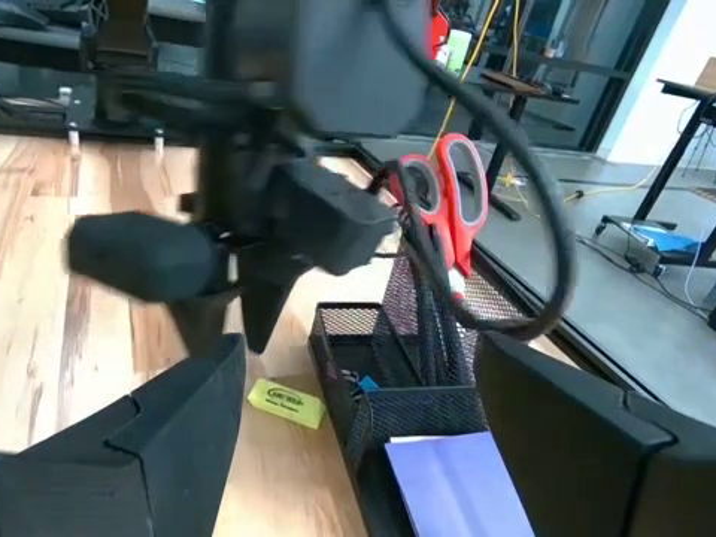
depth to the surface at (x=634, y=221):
132.9 in
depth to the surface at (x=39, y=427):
10.2 in
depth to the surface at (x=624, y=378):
16.9 in
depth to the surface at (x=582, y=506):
2.9 in
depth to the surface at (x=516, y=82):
110.1 in
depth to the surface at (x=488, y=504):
10.2 in
